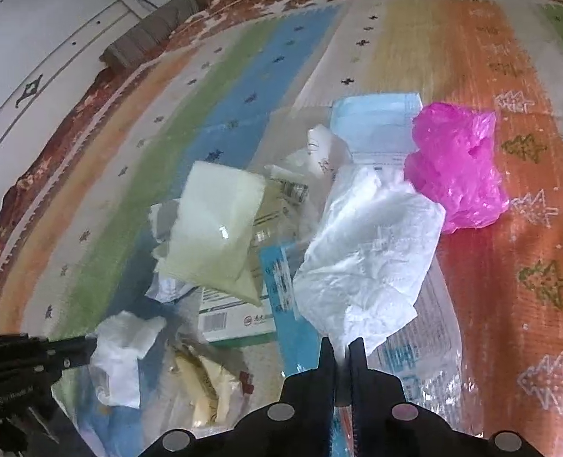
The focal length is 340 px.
pixel 385,152 depth value:
262 mm
range to pixel 343,372:
102 mm
nearest pick (pixel 234,163, pixel 483,190):
pixel 483,190
sensor-to-pixel 232,153 distance:
382 mm
